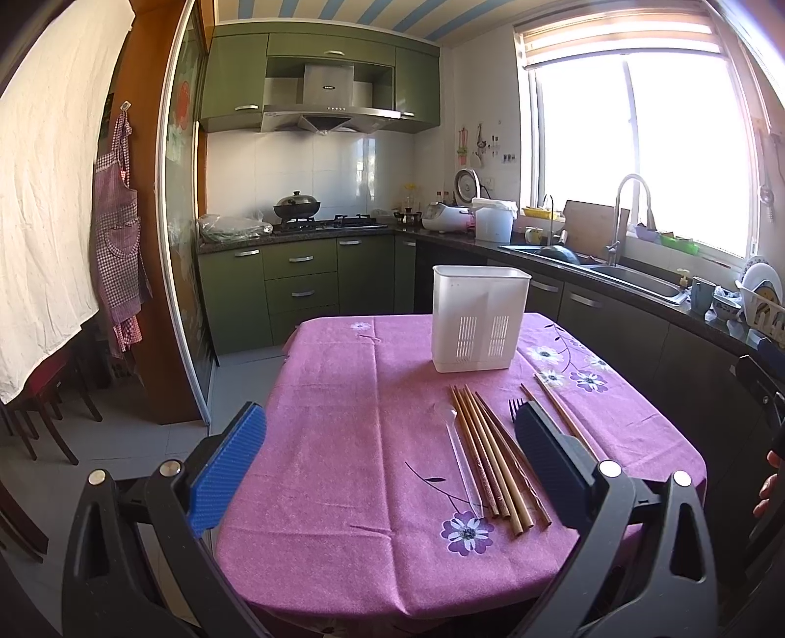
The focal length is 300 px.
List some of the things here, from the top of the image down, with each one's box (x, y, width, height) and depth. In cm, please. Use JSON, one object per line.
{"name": "stainless steel range hood", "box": [261, 64, 140, 69], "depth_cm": 154.5}
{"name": "black wok", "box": [273, 191, 47, 30], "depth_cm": 176.2}
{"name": "wooden cutting board", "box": [563, 200, 66, 60], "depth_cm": 120.5}
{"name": "white rice cooker", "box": [421, 202, 51, 31], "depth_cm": 162.9}
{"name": "white plastic bucket", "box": [475, 207, 40, 36], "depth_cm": 140.5}
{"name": "white plastic container", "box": [431, 266, 100, 106], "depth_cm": 42.3}
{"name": "wooden chopstick", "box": [464, 386, 70, 149], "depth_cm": 21.4}
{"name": "wooden chopstick", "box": [450, 387, 49, 131], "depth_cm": 30.4}
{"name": "wooden chopstick", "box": [454, 387, 57, 131], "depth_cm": 26.5}
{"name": "wooden chopstick", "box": [474, 392, 78, 134], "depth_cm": 29.3}
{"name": "clear plastic knife", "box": [444, 406, 40, 113], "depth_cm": 26.2}

